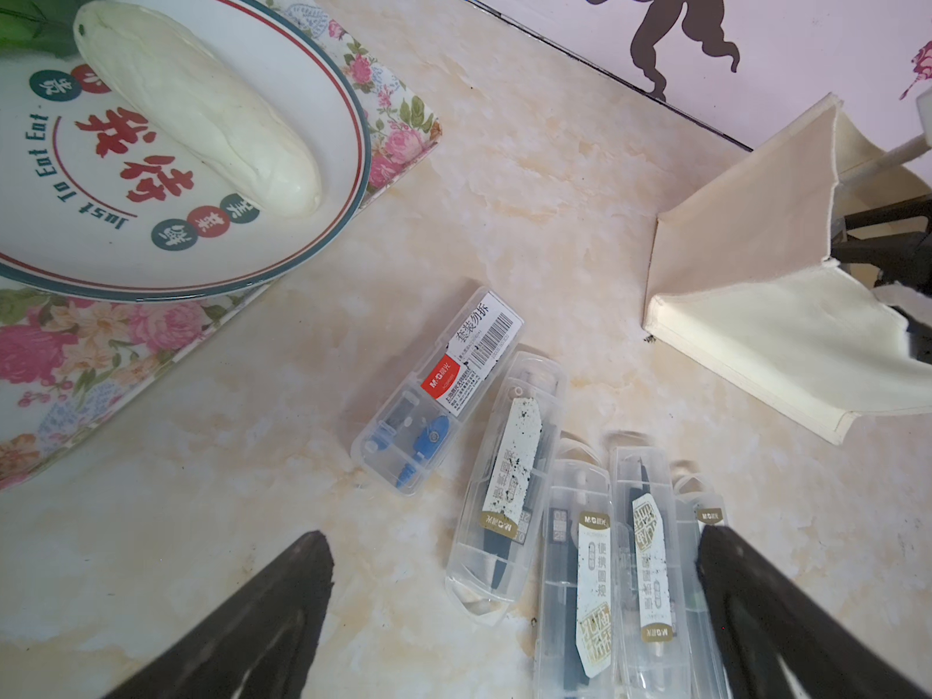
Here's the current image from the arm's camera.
the white vegetable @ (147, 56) left-right offset from the gripper axis (inches; count right as positive): -6.5
the plate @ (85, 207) left/right of gripper: left
Cam view up-or-down from the gripper axis for the plate: up
